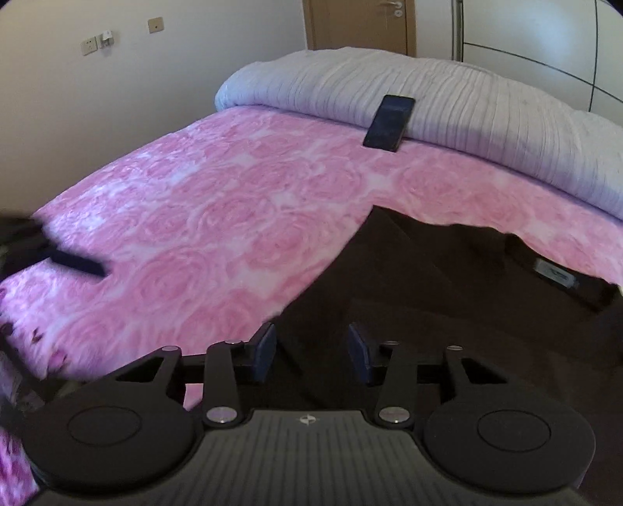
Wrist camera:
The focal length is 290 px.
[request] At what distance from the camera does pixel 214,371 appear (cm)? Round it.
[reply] 8
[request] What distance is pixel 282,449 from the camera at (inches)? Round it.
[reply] 2
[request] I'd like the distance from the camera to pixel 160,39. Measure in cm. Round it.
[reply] 118
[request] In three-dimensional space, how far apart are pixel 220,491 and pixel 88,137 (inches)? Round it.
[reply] 73
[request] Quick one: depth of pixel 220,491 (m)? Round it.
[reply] 0.04
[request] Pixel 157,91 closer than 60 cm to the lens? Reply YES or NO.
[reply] NO
